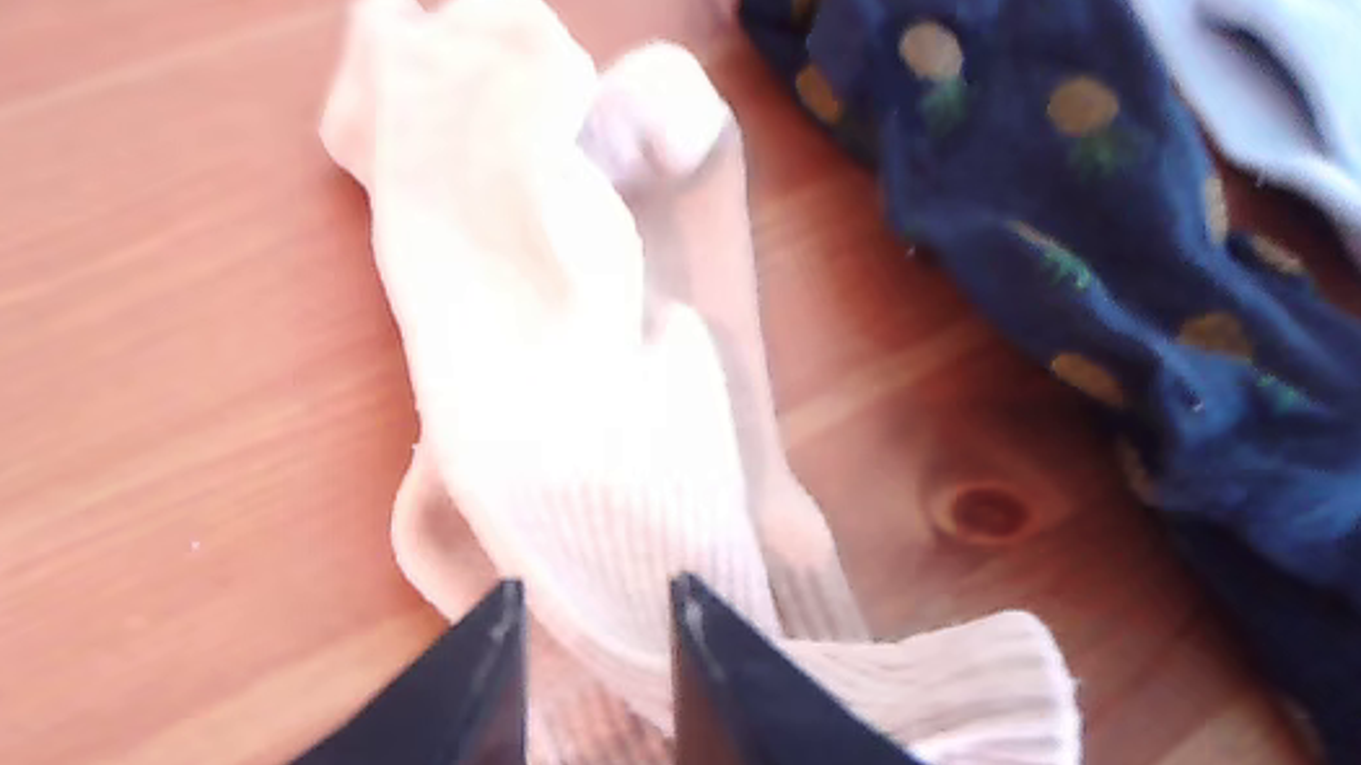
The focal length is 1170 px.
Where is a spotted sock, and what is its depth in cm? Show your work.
Position in the image: (1035, 149)
Endpoints: (1005, 331), (1214, 173)
Apparent span = sqrt((1214 - 1005)**2 + (331 - 173)**2) = 262 px
Physical span ~ 5.6 cm
Distance from the camera = focal length * physical span / apparent span = 1170 * 5.6 / 262 = 25.0 cm
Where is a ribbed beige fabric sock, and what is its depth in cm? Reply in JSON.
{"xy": [574, 468], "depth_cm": 19.0}
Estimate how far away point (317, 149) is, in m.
0.256
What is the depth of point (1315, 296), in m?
0.235
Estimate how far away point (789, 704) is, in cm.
9.9
